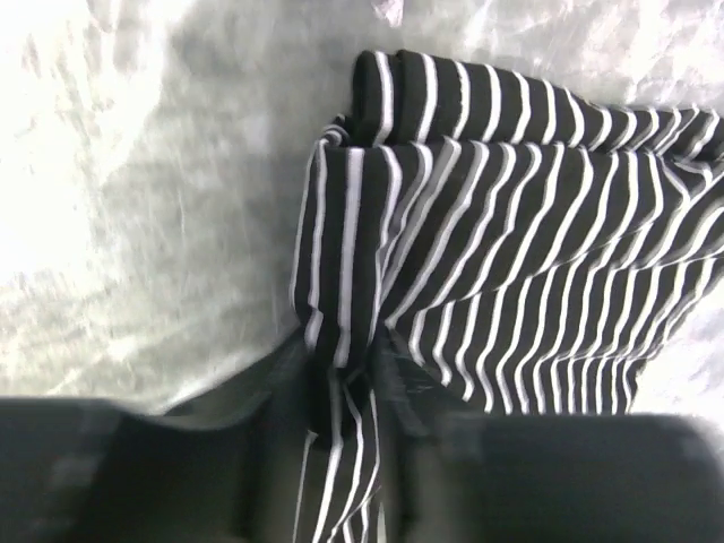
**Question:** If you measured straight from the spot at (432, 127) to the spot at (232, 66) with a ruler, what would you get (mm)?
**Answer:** approximately 54 mm

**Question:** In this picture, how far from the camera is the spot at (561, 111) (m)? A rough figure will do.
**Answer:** approximately 0.14 m

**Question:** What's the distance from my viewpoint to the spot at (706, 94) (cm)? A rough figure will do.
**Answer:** approximately 17 cm

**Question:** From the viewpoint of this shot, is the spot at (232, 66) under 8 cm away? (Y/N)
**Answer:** N

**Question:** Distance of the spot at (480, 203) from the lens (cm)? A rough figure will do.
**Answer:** approximately 14 cm

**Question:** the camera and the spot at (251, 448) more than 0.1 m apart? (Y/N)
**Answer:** N

